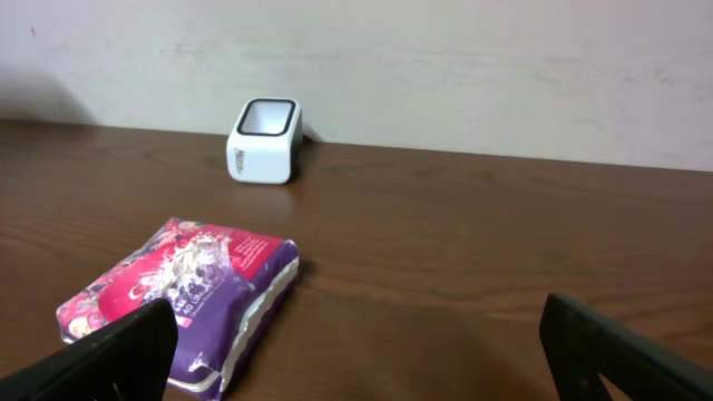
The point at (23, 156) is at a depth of 58 cm.
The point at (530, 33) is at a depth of 49 cm.
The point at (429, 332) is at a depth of 29 cm.
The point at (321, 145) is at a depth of 61 cm.
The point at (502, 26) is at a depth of 49 cm.
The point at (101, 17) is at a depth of 59 cm.
